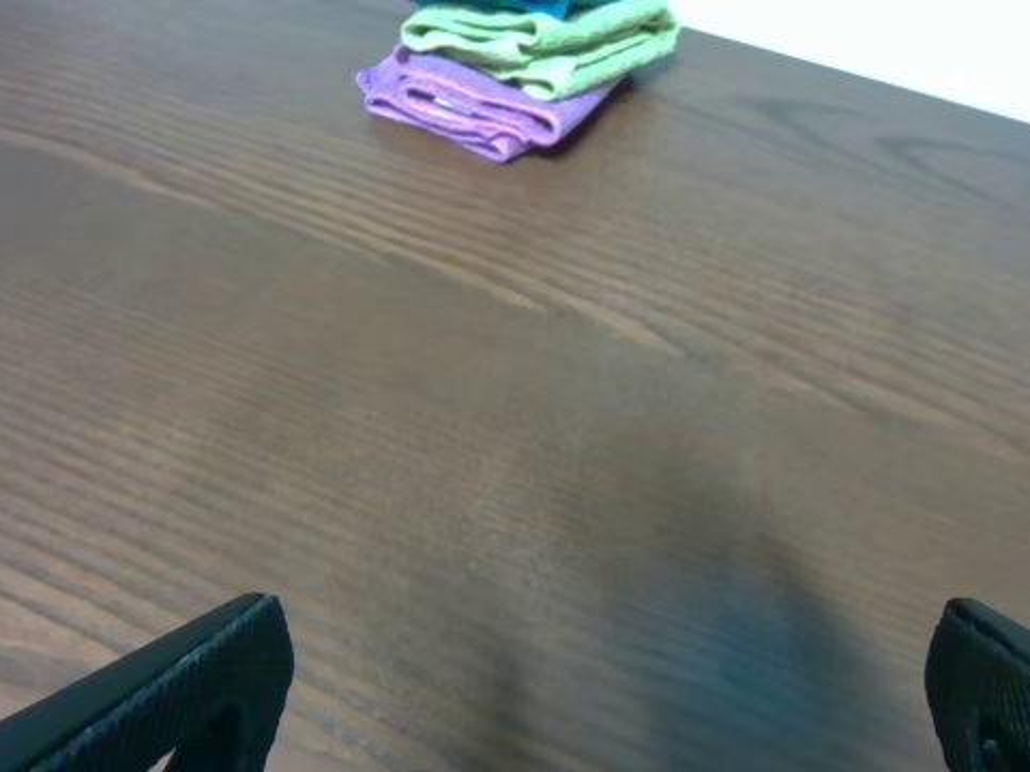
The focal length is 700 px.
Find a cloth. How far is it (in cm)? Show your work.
Position in the image: (423, 93)
Endpoints: (361, 88), (575, 125)
Apparent span = √((575 − 361)² + (125 − 88)²) = 217 px
Physical span ≈ 12.4 cm
Depth = focal length × physical span ÷ apparent span = 700 × 12.4 ÷ 217 = 40.0 cm
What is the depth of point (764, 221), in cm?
37.5
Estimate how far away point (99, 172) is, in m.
0.322
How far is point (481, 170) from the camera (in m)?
0.368
